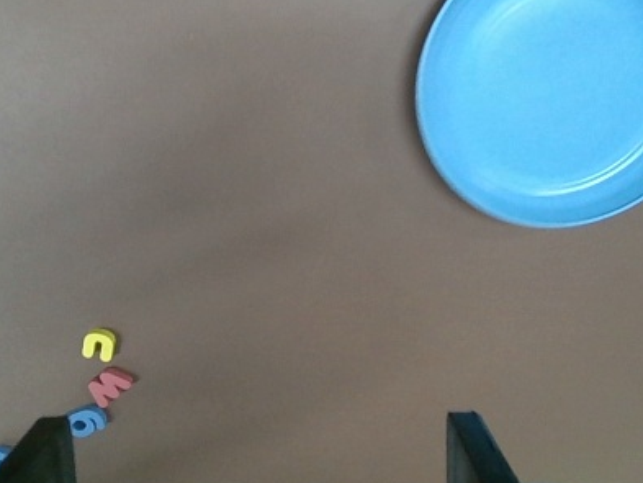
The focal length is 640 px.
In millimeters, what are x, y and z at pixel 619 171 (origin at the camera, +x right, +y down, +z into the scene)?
(208, -50, 444)

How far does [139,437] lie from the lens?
54.8cm

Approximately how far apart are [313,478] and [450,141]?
320mm

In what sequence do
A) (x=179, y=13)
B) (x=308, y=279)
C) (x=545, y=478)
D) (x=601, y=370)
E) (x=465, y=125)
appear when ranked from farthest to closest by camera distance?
(x=545, y=478)
(x=601, y=370)
(x=308, y=279)
(x=465, y=125)
(x=179, y=13)

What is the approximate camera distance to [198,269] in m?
0.484

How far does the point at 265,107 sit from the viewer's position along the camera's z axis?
0.434 m

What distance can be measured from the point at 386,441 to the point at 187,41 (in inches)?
14.25

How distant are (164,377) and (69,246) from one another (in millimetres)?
133

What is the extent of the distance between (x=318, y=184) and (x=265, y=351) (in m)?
0.147

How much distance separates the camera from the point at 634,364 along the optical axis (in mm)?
522

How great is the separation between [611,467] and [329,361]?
26.5 cm

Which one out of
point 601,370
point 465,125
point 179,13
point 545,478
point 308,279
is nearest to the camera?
point 179,13

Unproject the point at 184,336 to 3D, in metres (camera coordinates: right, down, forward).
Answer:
(-0.110, 0.075, 0.507)

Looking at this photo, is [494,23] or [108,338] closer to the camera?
[494,23]

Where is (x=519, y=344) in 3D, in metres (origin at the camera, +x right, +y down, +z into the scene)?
(0.156, 0.081, 0.513)

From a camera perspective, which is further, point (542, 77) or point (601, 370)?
point (601, 370)

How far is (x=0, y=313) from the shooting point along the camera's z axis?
1.634 feet

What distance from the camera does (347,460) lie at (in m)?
0.559

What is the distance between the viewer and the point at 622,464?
562 mm

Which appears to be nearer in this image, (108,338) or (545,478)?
(108,338)

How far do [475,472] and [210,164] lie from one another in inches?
14.01

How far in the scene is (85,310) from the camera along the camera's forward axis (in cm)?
49.8

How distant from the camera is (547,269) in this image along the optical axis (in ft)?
1.595
